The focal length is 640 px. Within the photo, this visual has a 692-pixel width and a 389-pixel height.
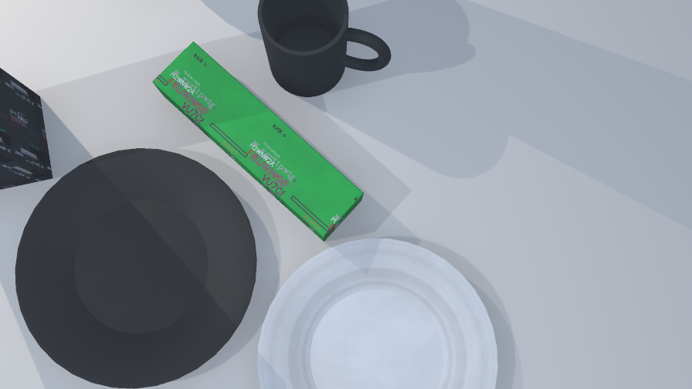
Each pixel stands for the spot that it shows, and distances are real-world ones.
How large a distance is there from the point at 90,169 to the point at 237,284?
0.502 feet

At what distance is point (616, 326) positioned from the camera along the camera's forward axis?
526 millimetres

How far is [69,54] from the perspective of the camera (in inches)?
21.82

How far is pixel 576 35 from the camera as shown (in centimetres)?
56.9

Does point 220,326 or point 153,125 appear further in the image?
point 153,125

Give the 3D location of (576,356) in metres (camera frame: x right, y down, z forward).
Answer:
(0.188, 0.132, 0.521)

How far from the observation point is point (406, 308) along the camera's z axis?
0.520 meters

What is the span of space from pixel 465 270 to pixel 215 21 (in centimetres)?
30.5

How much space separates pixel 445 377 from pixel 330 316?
0.340 feet

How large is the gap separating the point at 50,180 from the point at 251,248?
0.594 feet

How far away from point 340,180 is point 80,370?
0.817 feet

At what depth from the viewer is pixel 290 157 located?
1.653 ft

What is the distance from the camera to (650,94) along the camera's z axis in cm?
56.1

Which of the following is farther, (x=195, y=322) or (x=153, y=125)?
(x=153, y=125)

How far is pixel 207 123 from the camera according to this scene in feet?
1.663

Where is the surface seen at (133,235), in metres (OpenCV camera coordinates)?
(-0.174, 0.034, 0.525)

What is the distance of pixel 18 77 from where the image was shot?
0.549 meters

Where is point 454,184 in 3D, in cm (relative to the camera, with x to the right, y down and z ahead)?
(9.2, -0.9, 54.3)

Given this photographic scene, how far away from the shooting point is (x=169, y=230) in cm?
52.6

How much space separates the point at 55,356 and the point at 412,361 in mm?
279
